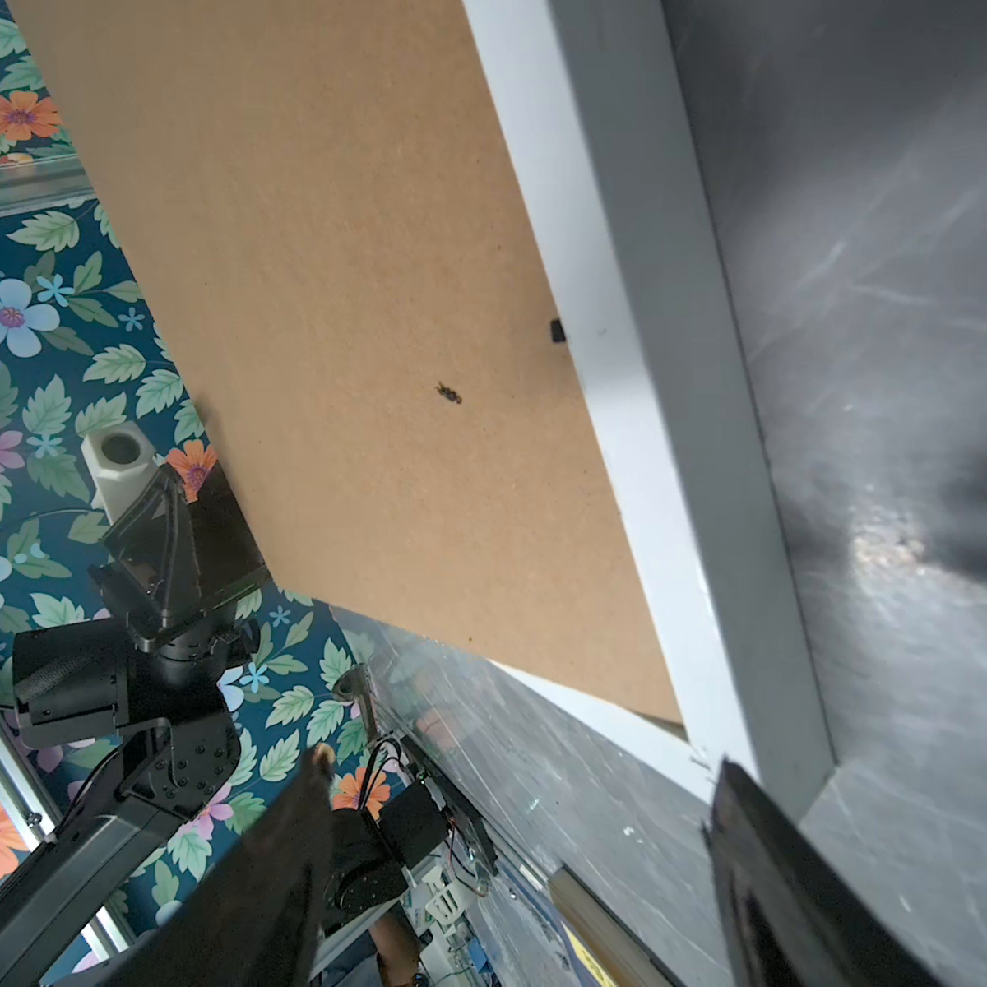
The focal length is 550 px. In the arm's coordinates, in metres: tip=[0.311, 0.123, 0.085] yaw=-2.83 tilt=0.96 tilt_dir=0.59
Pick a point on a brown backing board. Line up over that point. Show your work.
Brown backing board: at (289, 132)
Where the gripper would land: (681, 650)
Offset right in the image ≈ -0.136 m
Offset up in the image ≈ 0.071 m
Image right, in the arm's axes = (cos(yaw), sin(yaw)) = (cos(-2.83), sin(-2.83)) = (-0.952, -0.307)
Image up, in the arm's axes = (-sin(yaw), cos(yaw)) = (0.307, -0.952)
Move = offset right × image right + offset up × image up = -0.136 × (-0.952, -0.307) + 0.071 × (0.307, -0.952) = (0.151, -0.026) m
Goal = tip + move = (0.311, 0.123) + (0.151, -0.026) = (0.462, 0.097) m
Length of the move = √(0.151² + (-0.026)²) = 0.153 m
Lined up before moving (within 0.02 m)? 0.153 ≥ 0.02, so no
